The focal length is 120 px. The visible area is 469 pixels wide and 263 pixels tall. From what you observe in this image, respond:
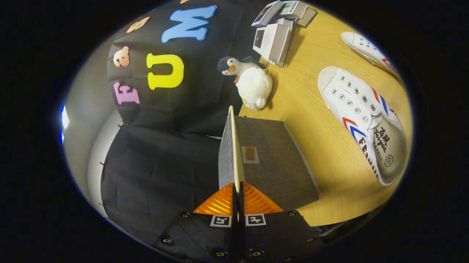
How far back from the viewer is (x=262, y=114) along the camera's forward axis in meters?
0.520

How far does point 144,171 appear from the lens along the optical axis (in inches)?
29.16

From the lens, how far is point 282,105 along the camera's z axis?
372 mm

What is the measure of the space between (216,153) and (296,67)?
36.98 inches

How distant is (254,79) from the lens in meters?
0.383

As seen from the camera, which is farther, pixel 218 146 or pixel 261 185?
pixel 218 146

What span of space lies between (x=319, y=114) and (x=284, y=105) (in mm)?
150

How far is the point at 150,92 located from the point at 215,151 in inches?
32.48

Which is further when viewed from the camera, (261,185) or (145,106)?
(145,106)

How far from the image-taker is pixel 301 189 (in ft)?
0.622

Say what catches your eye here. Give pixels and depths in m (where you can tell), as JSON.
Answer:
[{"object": "table", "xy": [315, 88], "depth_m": 0.227}, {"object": "white shoe", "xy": [362, 120]}, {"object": "black wall", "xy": [154, 153], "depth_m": 0.865}, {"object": "storage box", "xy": [271, 164], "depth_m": 0.217}, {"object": "soft toy penguin", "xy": [250, 82], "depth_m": 0.393}]

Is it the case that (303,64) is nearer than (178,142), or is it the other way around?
(303,64)

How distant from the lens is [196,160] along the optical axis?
37.25 inches

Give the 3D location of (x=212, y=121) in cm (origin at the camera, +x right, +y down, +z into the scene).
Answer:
(-22.3, -14.6, 104.4)

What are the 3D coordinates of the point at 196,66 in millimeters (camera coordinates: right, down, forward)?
(-266, -508, 613)

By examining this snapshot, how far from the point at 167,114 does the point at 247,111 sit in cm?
72.7

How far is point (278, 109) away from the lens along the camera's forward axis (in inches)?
15.65

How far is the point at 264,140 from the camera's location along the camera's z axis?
263mm
